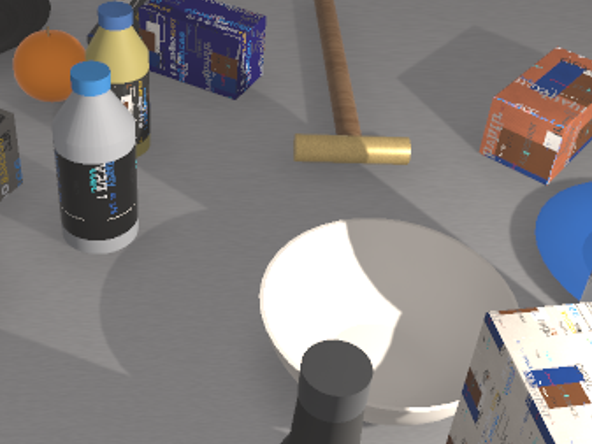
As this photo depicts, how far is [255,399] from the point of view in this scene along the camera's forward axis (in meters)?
0.648

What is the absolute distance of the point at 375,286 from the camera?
0.718 metres

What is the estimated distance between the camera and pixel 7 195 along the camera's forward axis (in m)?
0.792

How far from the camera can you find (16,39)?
0.966 meters

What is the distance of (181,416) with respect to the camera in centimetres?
63.1

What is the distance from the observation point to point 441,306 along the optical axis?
2.309 ft

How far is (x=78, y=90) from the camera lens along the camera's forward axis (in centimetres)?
66.3

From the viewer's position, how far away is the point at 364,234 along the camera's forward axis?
0.711 metres

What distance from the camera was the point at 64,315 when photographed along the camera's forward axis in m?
0.692

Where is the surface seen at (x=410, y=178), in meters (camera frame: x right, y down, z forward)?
(0.109, -0.042, 0.860)
